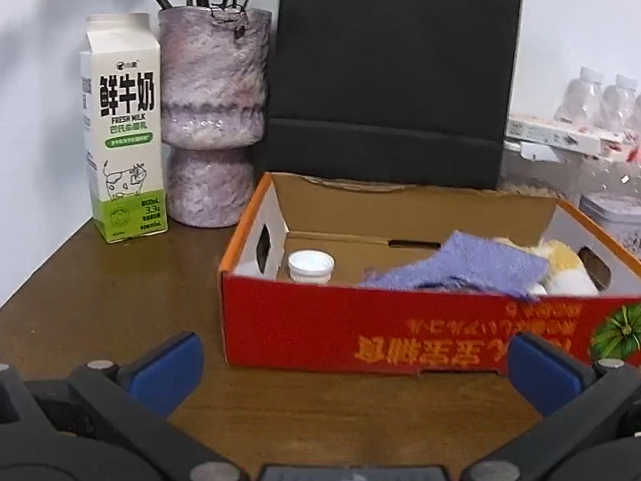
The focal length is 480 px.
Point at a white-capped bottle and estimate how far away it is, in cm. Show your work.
Pixel: (311, 267)
Opposite edges: (286, 264), (333, 269)
Span in the image = sqrt((333 - 286)**2 + (269 - 264)**2) = 47 px
True span ~ 4.1 cm
Depth = focal length * true span / span in the image = 480 * 4.1 / 47 = 41.9 cm
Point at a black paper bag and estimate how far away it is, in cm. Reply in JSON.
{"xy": [391, 67], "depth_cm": 46.3}
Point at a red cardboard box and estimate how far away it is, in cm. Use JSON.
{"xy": [423, 336], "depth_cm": 29.2}
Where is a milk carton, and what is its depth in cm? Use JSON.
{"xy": [124, 128], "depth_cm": 41.9}
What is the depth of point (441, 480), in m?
0.058
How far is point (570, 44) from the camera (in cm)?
56.7
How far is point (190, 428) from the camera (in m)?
0.242
